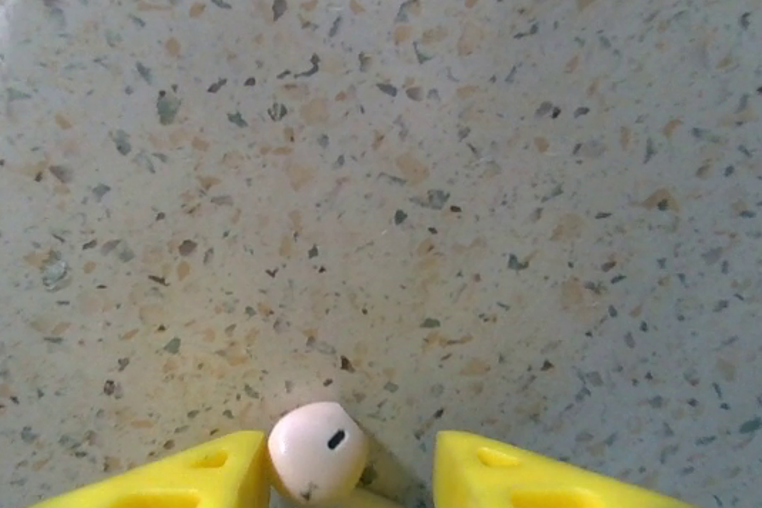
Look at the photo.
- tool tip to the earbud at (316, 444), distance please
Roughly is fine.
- Estimated at 0.01 m.
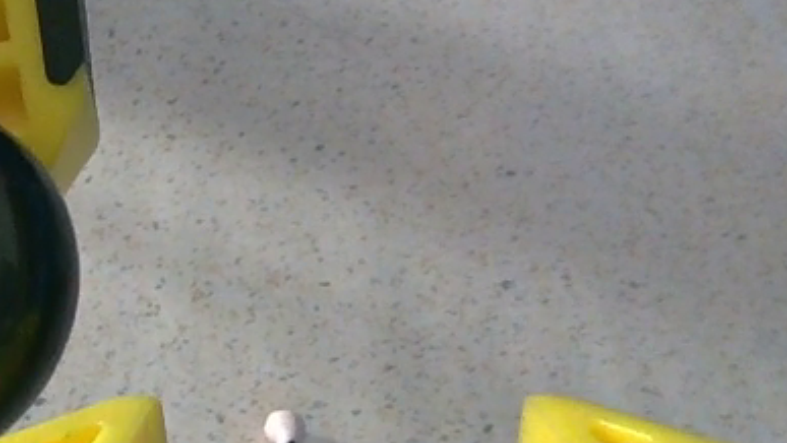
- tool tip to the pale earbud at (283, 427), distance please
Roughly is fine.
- Estimated at 0.24 m.
